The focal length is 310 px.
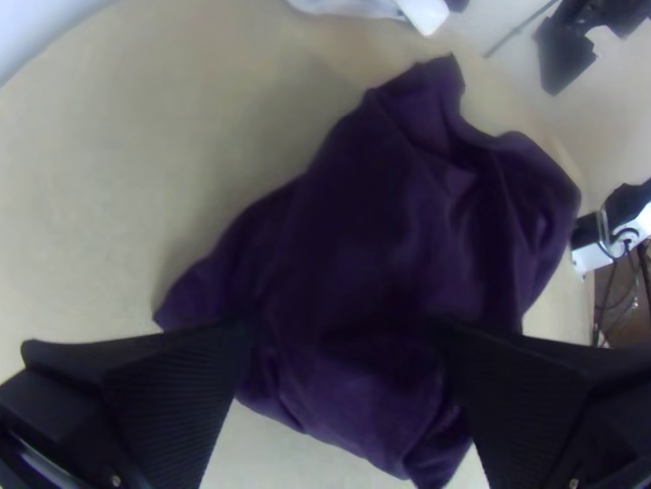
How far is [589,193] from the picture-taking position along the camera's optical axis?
501mm

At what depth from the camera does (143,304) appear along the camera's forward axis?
0.490 ft

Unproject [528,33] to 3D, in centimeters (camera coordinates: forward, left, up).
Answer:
(71.0, -67.7, 73.3)

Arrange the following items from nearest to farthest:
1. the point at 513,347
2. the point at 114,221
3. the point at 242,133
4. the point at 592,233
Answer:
the point at 513,347
the point at 114,221
the point at 242,133
the point at 592,233

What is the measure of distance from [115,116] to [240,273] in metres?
0.153

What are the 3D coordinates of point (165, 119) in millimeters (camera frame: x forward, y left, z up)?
(185, 112, 87)

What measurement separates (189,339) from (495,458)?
86 millimetres

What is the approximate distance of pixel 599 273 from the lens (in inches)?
15.58

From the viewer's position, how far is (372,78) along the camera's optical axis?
0.929 ft

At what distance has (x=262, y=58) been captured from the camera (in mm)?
235

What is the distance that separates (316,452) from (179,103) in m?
0.250

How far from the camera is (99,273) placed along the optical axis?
14.3 cm

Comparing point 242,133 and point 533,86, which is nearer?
point 242,133

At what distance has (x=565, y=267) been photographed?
341mm

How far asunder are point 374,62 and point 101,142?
275 mm

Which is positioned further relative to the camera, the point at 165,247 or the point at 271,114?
the point at 271,114

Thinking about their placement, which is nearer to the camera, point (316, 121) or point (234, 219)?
point (234, 219)

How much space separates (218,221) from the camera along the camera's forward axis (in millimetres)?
181

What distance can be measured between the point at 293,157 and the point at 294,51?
0.125 metres

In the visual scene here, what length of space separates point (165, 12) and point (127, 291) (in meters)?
0.263

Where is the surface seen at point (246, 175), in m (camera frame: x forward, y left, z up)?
(0.198, 0.052, 0.045)

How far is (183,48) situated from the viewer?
0.207 meters

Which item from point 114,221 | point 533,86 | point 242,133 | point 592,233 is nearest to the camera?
point 114,221
